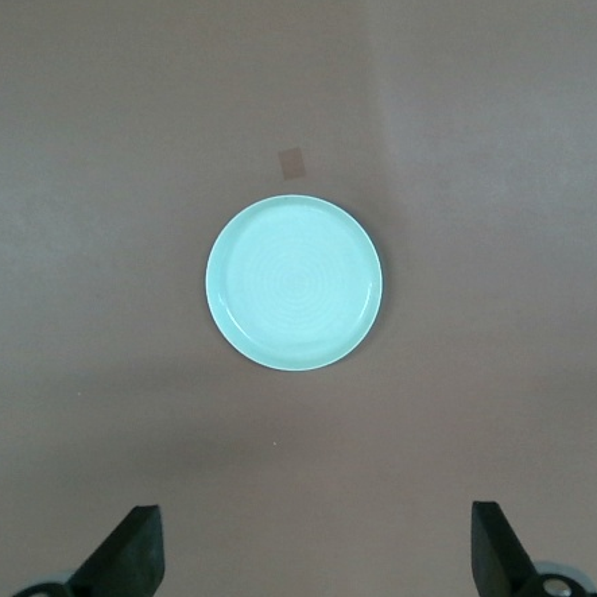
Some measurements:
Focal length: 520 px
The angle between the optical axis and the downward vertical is 8 deg.
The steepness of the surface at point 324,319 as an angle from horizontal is 1 deg.
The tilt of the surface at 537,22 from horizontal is 0 deg.
